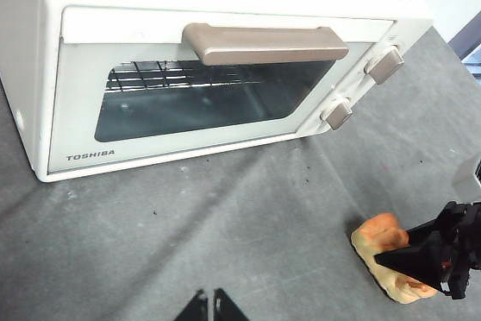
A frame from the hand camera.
distance gripper fingertips→the handle at [217, 45]?
164 millimetres
